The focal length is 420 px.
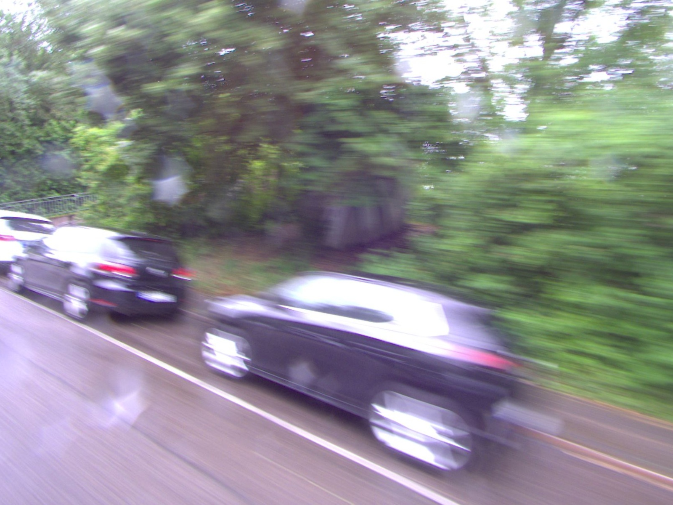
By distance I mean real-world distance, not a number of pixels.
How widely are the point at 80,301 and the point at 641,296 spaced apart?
8.81 meters

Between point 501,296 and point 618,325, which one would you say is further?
point 501,296

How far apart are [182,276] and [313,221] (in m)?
5.15

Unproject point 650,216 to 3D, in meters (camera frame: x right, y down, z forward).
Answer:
(4.38, -0.49, 5.52)

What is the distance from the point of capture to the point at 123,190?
1500 centimetres

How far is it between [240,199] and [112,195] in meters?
4.87

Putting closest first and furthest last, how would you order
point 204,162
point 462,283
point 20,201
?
point 462,283 < point 204,162 < point 20,201

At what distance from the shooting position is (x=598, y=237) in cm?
571

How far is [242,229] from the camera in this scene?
1573cm

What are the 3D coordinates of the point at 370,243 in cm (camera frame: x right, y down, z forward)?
(113, -28, 1348)

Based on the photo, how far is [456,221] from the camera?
7.10 m

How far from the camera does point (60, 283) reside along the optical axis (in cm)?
711

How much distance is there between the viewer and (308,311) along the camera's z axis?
423 cm

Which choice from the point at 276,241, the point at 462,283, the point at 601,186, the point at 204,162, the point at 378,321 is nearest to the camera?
the point at 378,321

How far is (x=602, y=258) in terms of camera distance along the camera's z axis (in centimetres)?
568

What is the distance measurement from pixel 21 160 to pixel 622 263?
2224 centimetres

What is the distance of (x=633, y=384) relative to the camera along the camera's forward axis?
5.46 meters

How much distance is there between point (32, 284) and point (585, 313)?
30.2 ft

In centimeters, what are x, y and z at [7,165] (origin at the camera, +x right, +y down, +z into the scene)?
(-1380, -351, 1854)

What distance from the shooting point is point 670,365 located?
516 centimetres

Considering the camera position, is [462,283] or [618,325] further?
[462,283]

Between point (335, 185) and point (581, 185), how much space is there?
4777 mm

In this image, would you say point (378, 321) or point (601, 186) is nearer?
point (378, 321)
